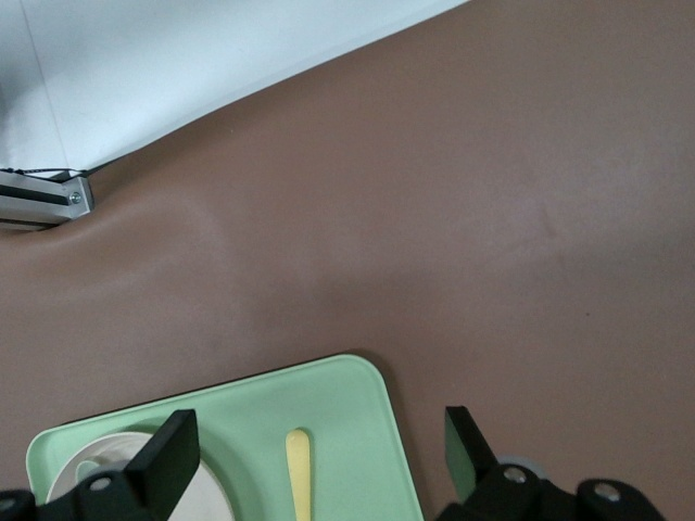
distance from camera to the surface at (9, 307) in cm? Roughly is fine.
Its depth is about 44 centimeters.
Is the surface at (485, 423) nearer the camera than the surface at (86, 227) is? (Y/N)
Y
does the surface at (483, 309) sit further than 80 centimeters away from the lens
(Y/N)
N
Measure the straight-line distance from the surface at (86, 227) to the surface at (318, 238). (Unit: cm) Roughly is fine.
Looks like 24 centimeters.
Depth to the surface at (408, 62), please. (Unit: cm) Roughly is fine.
Close to 37 centimeters.
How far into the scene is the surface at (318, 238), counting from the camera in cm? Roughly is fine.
Looks like 39 centimeters.
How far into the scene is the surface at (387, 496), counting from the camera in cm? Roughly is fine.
Close to 37 centimeters.
